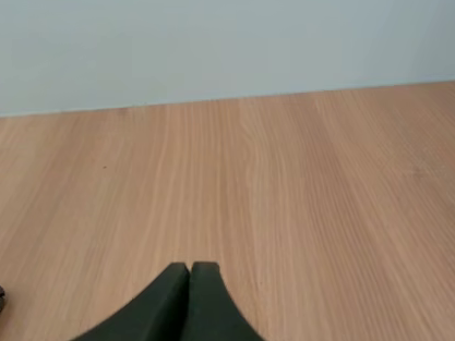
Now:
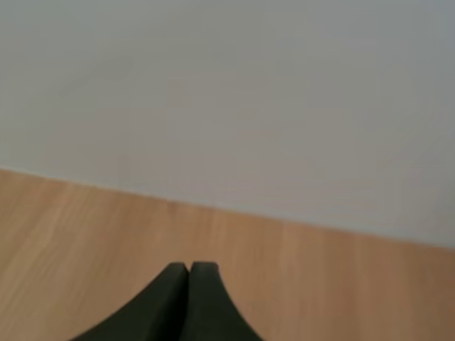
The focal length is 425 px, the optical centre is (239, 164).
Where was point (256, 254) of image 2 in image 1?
[216, 127]
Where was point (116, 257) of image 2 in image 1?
[68, 157]
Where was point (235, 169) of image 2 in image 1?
[174, 49]
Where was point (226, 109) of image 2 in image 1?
out of view
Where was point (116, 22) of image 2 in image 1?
out of view
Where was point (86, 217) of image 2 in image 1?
[31, 136]
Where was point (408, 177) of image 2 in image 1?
[346, 10]
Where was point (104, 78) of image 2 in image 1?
out of view
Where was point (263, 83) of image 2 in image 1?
out of view
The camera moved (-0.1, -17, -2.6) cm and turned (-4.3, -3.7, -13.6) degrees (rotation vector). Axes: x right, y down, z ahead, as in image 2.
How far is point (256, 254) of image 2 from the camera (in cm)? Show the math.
In image 1: (216, 127)
Lens distortion: small
Corrected for the turn = (216, 127) rotated by (4.3, 3.7, 13.6) degrees = (256, 94)
Parallax in y = 94 - 254 = -160 px
Pixels from centre = 94 - 164 = -70 px
Depth = (focal length * move down - pixels from centre * move ahead) / parallax = (425 * (-17) - (-70) * (-2.6)) / (-160) = (-7225 - 182) / (-160) = -7407 / (-160) = 46.3 cm
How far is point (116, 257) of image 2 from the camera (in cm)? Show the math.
In image 1: (68, 157)
Lens distortion: small
Corrected for the turn = (68, 157) rotated by (4.3, 3.7, 13.6) degrees = (108, 90)
Parallax in y = 90 - 257 = -167 px
Pixels from centre = 90 - 164 = -74 px
Depth = (focal length * move down - pixels from centre * move ahead) / parallax = (425 * (-17) - (-74) * (-2.6)) / (-167) = (-7225 - 192.4) / (-167) = -7417.4 / (-167) = 44.4 cm
